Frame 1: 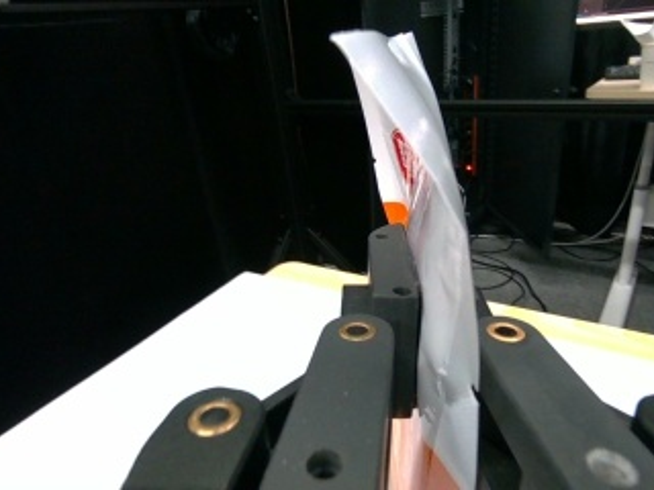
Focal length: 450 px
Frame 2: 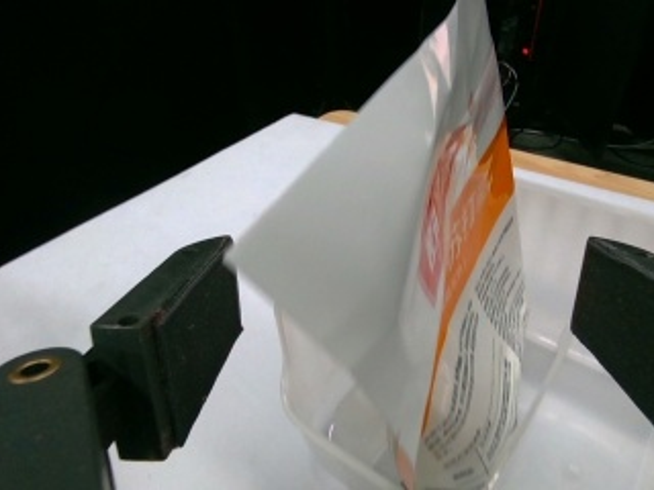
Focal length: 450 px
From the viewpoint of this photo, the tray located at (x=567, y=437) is 0.20 metres away.
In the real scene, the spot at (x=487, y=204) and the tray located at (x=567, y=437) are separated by 0.12 metres, point to point.
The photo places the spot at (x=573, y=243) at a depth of 0.20 metres.
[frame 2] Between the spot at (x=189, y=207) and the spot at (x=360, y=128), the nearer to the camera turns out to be the spot at (x=360, y=128).
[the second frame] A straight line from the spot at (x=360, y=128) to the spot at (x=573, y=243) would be 0.18 metres long.
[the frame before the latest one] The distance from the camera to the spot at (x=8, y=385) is 0.99 metres.
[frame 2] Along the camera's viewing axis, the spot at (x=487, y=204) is 0.16 metres out.
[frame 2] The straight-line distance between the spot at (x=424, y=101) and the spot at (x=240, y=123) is 1.29 metres.
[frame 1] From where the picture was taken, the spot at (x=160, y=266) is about 1.25 metres away.
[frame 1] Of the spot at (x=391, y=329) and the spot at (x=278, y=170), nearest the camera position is the spot at (x=391, y=329).
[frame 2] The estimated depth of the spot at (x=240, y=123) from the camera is 1.29 metres.
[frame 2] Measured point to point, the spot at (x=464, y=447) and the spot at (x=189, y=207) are 0.32 metres apart.
